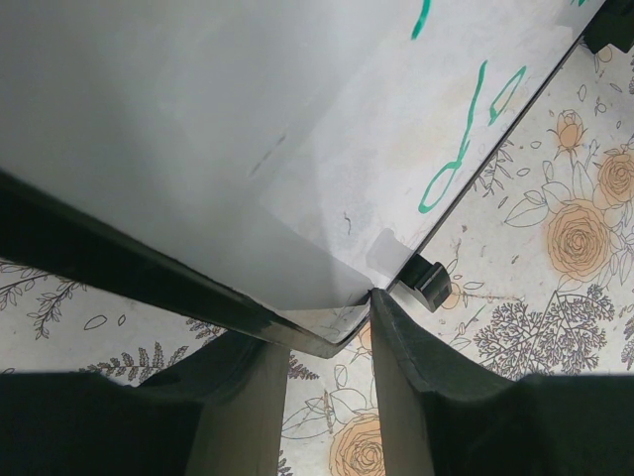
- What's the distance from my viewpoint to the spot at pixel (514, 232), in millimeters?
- 202 mm from the camera.
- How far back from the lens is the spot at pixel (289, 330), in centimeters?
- It's roughly 10.0 cm from the lens.
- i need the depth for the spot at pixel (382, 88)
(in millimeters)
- That's 66 mm.
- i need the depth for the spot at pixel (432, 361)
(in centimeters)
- Estimated at 8.2 cm.
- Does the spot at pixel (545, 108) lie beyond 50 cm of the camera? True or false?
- False.
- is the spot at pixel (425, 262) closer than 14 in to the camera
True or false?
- True.
